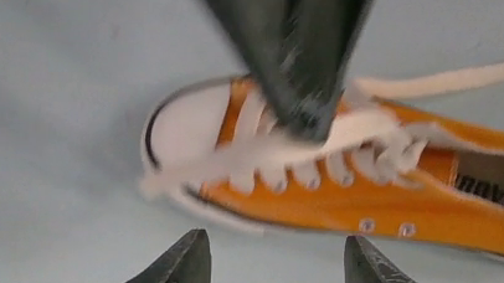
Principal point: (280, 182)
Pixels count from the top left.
Give me the signed offset of the shoe from the camera along each of the axes x right, y down, z forward, in centimeters.
(6.0, -0.3, 24.0)

